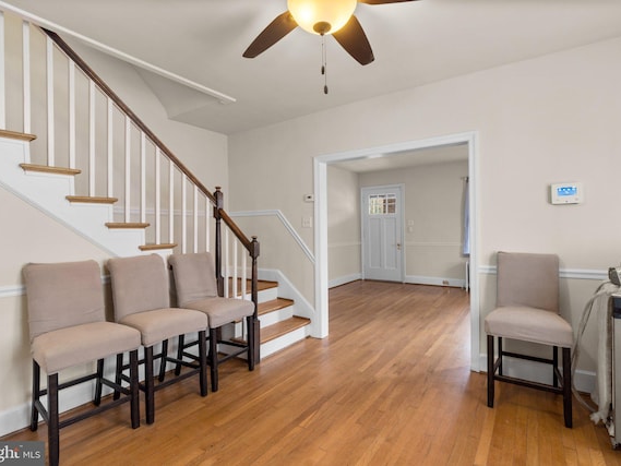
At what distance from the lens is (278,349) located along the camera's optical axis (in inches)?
134

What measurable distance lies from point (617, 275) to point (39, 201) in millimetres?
3617

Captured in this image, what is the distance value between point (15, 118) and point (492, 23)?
3889mm

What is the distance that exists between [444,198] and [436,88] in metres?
4.15

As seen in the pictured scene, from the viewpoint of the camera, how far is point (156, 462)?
179 cm

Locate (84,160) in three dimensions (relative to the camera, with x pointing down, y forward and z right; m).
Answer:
(-0.74, 3.41, -2.31)

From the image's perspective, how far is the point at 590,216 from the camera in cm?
240

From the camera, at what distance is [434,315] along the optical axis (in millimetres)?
4554

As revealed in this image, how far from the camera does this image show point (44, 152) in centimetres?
307

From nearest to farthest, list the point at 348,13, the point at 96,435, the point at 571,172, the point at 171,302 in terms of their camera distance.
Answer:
the point at 348,13, the point at 96,435, the point at 571,172, the point at 171,302

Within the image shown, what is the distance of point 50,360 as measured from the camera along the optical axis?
68.1 inches

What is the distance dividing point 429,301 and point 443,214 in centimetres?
221

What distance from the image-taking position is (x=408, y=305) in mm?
5207

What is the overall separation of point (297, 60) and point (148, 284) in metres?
2.11

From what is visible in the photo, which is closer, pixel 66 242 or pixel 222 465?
pixel 222 465

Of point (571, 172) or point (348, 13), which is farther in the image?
point (571, 172)

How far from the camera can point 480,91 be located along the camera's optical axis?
2787 mm

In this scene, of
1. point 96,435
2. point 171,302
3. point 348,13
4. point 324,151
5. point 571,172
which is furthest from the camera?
point 324,151

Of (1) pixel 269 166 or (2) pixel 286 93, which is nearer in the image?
(2) pixel 286 93

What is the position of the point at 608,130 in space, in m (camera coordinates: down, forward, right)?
(-0.75, 2.34, 2.19)

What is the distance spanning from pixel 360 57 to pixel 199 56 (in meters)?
1.39

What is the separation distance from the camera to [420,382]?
2646 mm

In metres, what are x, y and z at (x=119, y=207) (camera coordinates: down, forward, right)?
(-0.27, 3.52, -2.03)
